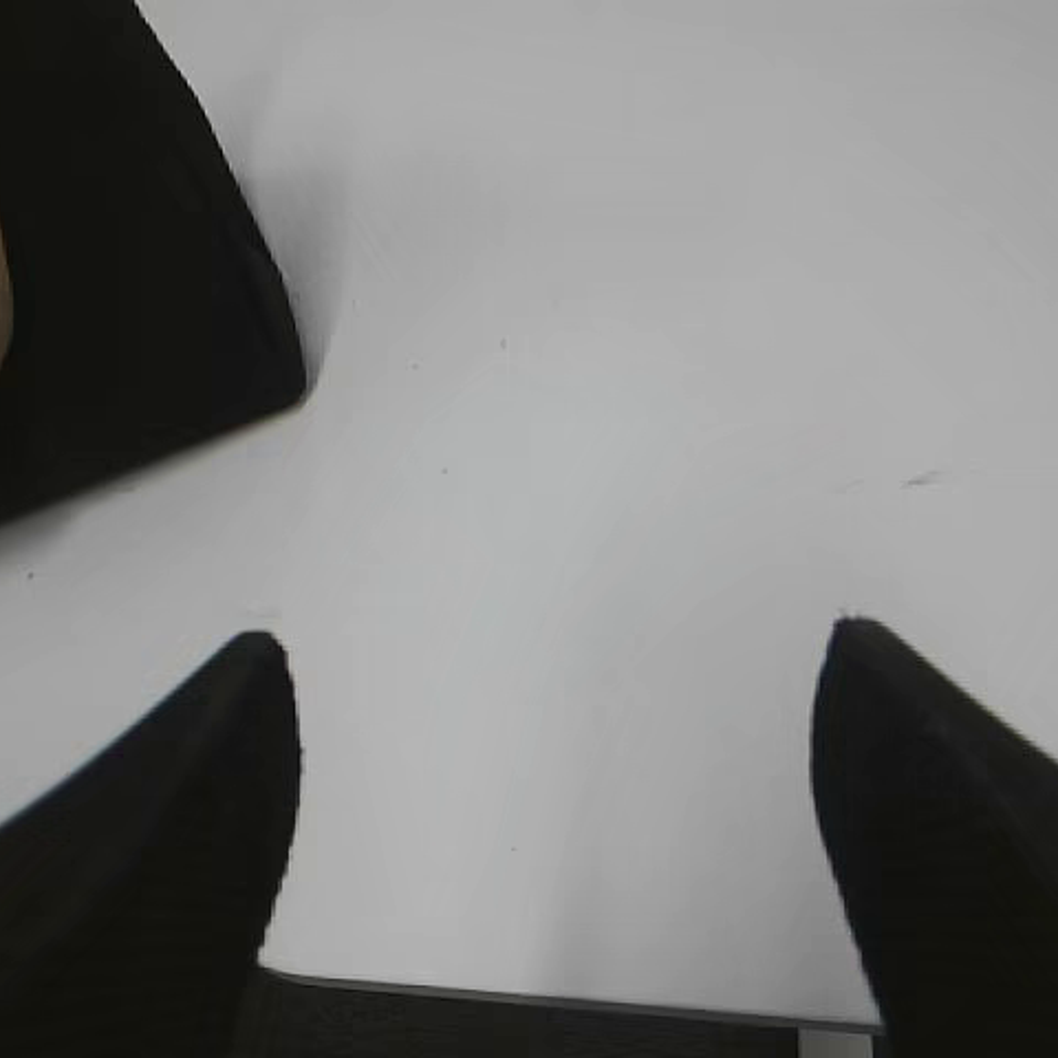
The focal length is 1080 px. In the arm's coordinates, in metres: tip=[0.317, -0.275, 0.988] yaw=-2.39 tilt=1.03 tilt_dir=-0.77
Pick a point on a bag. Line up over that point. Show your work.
Bag: at (104, 265)
Going straight down, the gripper lands at: (606, 1019)
Offset right in the image ≈ -0.145 m
Offset up in the image ≈ 0.201 m
Image right, in the arm's axes = (cos(yaw), sin(yaw)) = (cos(-2.39), sin(-2.39)) = (-0.731, -0.683)
Image up, in the arm's axes = (-sin(yaw), cos(yaw)) = (0.683, -0.731)
Move = offset right × image right + offset up × image up = -0.145 × (-0.731, -0.683) + 0.201 × (0.683, -0.731) = (0.243, -0.048) m
New position = tip + move = (0.317, -0.275) + (0.243, -0.048) = (0.560, -0.323) m
Distance to move = √(0.243² + (-0.048)²) = 0.248 m
Lined up already (within 0.02 m)? 0.248 ≥ 0.02, so no
